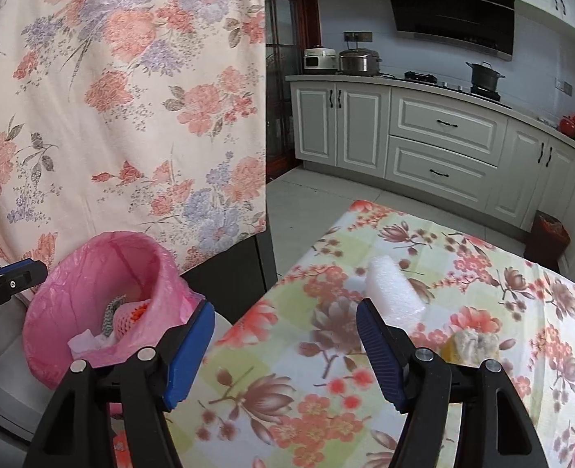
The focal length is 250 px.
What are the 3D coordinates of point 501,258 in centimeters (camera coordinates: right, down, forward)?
(34.8, 3.6, 29.8)

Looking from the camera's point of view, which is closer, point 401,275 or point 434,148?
point 401,275

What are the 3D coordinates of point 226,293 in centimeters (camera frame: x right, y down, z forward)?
(-18.6, 18.0, 74.4)

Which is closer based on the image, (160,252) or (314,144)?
(160,252)

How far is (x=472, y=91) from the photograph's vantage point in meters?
1.084

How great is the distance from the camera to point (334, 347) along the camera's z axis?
0.781 ft

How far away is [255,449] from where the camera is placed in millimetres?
159

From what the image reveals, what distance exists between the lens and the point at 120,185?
375mm

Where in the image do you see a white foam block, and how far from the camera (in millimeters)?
(395, 291), 226 millimeters

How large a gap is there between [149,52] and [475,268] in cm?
64.2

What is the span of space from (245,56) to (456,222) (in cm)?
151.1

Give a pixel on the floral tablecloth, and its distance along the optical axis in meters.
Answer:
(284, 381), 0.214 meters

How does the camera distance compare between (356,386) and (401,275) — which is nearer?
(356,386)

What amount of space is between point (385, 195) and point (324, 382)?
1620mm

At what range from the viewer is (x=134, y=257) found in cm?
32.3

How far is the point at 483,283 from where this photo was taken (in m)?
0.271

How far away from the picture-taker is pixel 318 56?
5.106 feet

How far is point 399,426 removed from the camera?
0.160 meters

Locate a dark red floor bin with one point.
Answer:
(548, 237)

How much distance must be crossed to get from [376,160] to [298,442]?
5.553ft
